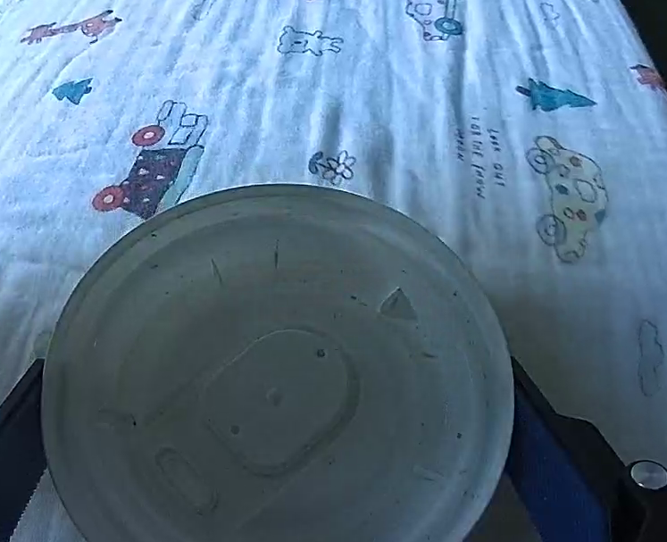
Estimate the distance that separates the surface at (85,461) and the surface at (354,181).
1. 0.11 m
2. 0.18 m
1
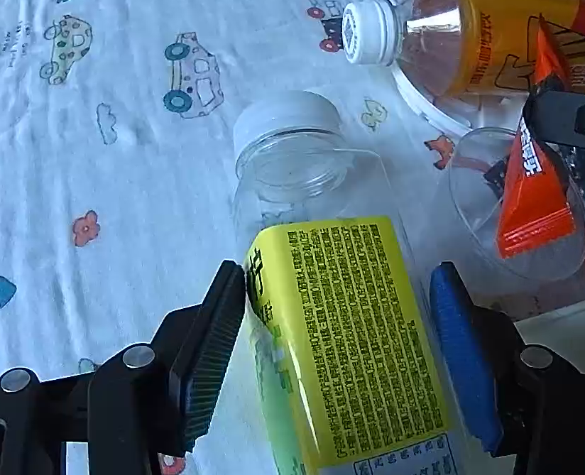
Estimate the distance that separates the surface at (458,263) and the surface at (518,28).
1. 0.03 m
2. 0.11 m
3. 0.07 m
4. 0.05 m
2
